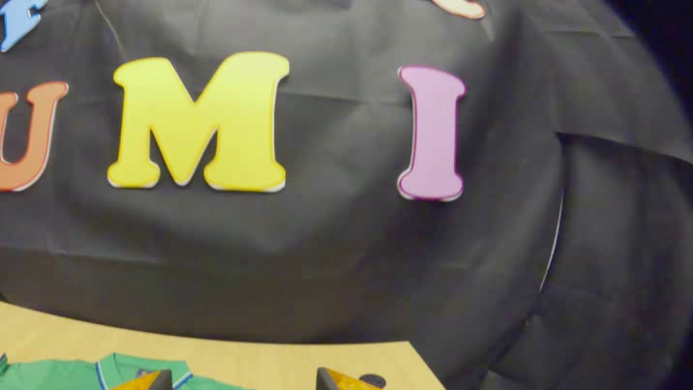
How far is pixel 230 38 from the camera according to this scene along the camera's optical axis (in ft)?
1.743

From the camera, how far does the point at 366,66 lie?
58.7cm

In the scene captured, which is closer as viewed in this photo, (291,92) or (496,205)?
(291,92)

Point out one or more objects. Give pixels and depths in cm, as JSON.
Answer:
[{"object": "wall cloth", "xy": [240, 261], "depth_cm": 53.9}]

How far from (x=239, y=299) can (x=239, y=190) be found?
246mm

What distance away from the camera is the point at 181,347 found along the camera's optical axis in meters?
0.471

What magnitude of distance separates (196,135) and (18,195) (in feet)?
1.499

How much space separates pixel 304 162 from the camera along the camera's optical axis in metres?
0.559

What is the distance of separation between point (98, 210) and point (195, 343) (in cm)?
37.4

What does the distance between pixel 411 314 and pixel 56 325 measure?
814 mm

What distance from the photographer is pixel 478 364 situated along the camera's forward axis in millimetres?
694

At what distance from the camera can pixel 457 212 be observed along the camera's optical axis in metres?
0.626

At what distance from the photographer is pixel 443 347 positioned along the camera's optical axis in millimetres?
666

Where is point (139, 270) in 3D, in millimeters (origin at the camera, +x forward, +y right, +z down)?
(490, -399, 163)

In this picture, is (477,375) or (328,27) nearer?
(328,27)

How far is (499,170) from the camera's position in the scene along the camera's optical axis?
63.8cm

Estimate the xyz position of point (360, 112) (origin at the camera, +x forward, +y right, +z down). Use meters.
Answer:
(0.579, 0.035, -0.177)
